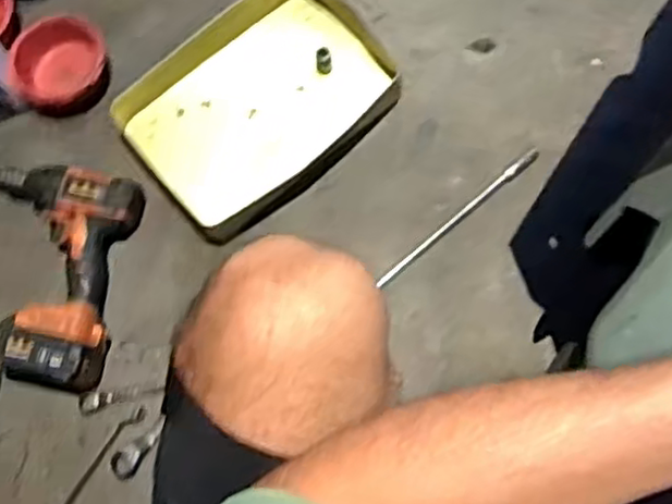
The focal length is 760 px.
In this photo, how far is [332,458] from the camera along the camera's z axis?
14.10 inches

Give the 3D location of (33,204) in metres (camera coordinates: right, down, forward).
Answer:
(-0.378, -0.060, 0.940)

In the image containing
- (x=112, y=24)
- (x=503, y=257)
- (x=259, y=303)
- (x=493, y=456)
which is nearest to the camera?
(x=493, y=456)

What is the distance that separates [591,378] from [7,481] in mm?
733

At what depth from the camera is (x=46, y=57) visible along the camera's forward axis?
978 millimetres

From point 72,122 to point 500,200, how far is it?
0.569 metres

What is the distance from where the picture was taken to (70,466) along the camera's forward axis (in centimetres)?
86.9

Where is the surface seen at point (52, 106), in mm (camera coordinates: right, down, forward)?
(-373, -192, 988)

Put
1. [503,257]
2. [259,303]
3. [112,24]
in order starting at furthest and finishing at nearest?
[112,24], [503,257], [259,303]

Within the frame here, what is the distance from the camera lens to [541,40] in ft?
3.137

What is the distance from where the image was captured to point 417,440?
0.356 meters

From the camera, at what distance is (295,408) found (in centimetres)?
43.6

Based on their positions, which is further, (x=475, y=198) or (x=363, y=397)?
(x=475, y=198)

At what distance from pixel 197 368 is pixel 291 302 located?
0.248ft

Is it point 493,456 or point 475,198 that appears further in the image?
point 475,198

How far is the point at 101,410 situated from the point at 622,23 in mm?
794

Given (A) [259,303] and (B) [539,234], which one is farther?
(B) [539,234]

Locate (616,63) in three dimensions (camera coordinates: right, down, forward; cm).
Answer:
(35.2, -23.6, 94.8)

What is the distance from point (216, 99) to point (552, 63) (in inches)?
16.91

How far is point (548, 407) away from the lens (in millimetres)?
355

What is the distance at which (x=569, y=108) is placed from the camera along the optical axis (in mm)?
934

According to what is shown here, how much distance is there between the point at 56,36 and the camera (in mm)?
979

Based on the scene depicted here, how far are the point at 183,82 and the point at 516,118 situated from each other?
0.430 metres
